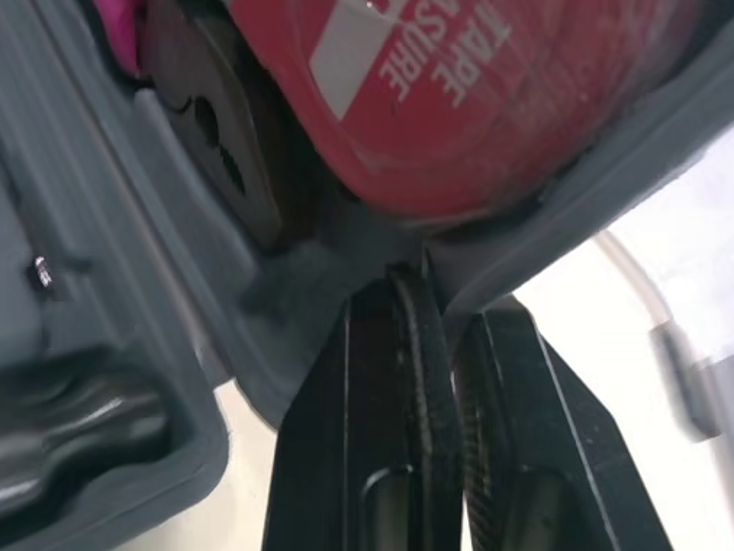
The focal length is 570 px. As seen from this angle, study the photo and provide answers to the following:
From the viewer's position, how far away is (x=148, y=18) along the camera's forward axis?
11.4cm

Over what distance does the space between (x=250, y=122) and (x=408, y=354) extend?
5.1 cm

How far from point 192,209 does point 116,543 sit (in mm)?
60

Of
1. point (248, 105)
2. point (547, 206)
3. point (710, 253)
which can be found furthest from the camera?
point (710, 253)

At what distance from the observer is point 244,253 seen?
0.109m

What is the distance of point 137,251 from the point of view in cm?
11.2

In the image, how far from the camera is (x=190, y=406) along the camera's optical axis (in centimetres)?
10.4

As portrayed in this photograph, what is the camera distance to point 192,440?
10.3cm

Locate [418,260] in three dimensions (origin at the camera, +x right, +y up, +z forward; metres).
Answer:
(0.007, 0.002, 0.082)

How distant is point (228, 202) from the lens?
11.1cm

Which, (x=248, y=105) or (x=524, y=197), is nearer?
(x=524, y=197)

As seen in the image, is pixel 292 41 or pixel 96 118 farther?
pixel 96 118

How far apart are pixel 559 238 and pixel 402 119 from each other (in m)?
0.023

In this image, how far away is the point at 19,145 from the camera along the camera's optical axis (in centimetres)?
12.0

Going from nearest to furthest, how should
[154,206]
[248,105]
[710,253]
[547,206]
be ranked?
[547,206]
[248,105]
[154,206]
[710,253]

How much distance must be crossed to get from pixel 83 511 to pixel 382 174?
0.224 feet

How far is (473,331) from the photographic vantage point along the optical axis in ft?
0.237

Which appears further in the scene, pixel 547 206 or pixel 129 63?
pixel 129 63

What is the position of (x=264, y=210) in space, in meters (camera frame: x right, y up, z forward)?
(-0.018, 0.011, 0.102)

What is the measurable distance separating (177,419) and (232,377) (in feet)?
0.041

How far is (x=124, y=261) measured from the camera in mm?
111

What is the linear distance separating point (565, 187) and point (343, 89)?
0.030 m

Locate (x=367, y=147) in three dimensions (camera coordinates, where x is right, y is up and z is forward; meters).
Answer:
(0.000, 0.016, 0.071)
